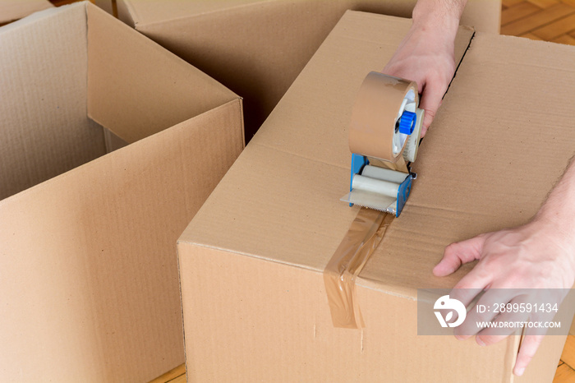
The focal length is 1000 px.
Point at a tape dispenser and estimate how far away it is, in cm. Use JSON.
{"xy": [384, 142], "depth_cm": 124.7}
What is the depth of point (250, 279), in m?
1.308
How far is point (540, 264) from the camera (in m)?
1.230
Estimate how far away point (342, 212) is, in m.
1.348
